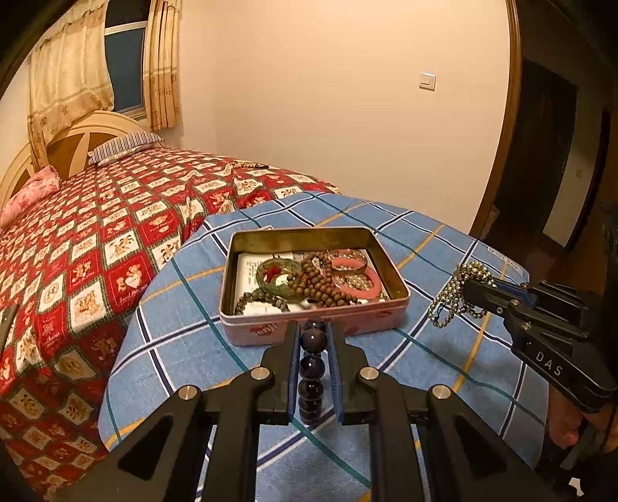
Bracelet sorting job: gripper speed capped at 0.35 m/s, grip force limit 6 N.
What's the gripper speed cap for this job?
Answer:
0.35 m/s
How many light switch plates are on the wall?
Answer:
There is one light switch plate on the wall.
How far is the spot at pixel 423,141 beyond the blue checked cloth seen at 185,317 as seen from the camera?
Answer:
Roughly 816 millimeters farther from the camera.
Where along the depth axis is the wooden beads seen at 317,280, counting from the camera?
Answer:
Close to 258 millimeters.
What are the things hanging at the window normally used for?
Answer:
Curtains are used to block light and give privacy.
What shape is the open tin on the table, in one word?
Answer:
Rectangular
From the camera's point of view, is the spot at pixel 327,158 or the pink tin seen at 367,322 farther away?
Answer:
The spot at pixel 327,158 is the more distant one.
